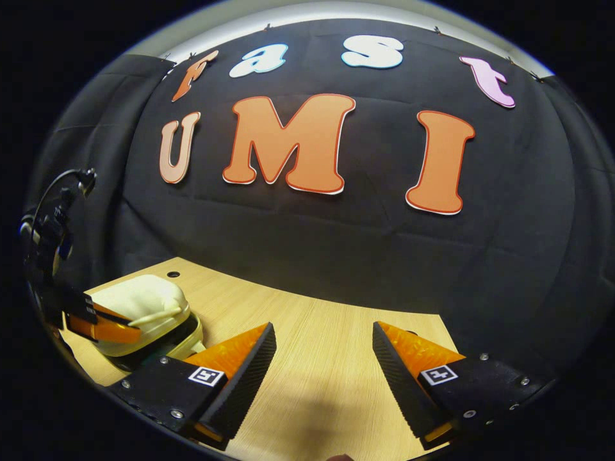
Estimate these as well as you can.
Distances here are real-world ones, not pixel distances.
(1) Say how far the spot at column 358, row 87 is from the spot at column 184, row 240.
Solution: 81.4 centimetres
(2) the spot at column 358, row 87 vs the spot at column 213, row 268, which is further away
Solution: the spot at column 213, row 268
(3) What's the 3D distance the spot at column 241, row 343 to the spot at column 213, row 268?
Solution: 68.7 centimetres
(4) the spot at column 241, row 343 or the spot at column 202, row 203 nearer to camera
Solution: the spot at column 241, row 343
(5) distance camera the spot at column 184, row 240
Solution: 70.7 centimetres
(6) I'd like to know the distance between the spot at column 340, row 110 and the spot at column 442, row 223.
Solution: 40.6 centimetres
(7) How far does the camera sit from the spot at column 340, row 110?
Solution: 42.4 centimetres
